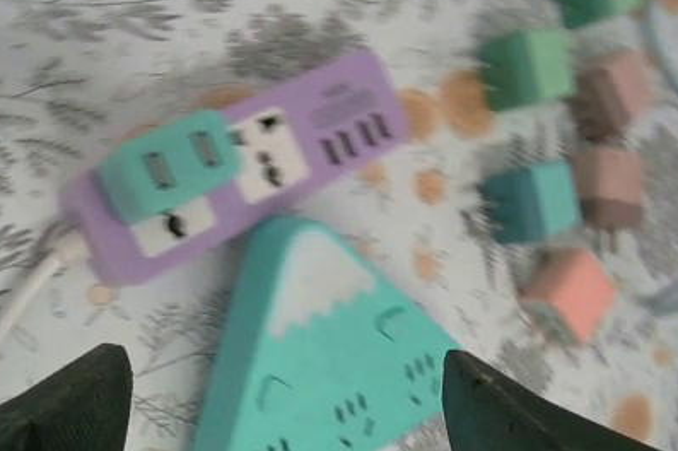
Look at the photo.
Relative to my fingertips, how far to the side is the purple power strip, in inches? Count left as positive. -0.3
How far must I translate sideways so my jaws align with the teal plug at 185,159, in inches? Positive means left. 1.3
find the forward offset of the purple power strip from the fingertips along the tool axis
Give it in inches. 6.2
